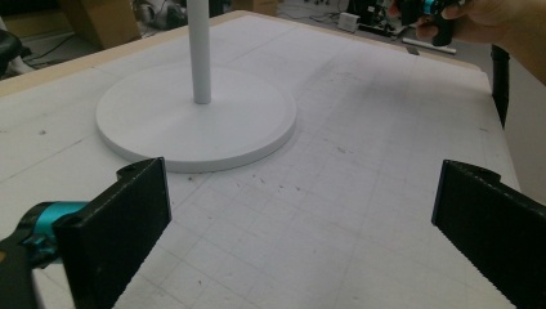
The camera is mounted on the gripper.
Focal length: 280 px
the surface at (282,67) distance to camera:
439 millimeters
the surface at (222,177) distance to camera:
234 millimeters
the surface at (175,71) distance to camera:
364 millimeters
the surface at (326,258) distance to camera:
182 millimeters
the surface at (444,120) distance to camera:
349 millimeters
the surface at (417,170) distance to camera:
264 millimeters
